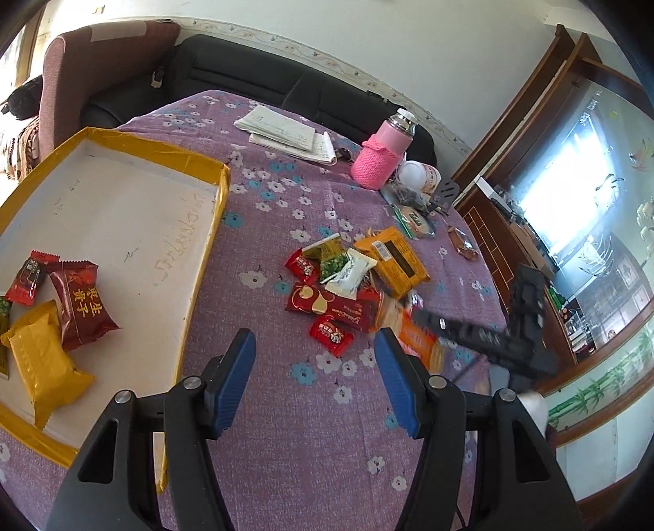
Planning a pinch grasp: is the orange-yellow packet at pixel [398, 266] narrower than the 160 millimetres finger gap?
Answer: Yep.
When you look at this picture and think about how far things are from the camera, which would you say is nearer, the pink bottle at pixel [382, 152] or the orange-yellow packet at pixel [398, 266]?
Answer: The orange-yellow packet.
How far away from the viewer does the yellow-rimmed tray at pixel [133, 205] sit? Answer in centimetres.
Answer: ~22 centimetres.
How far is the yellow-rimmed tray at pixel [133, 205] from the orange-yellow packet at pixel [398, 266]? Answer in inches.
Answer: ~13 inches.
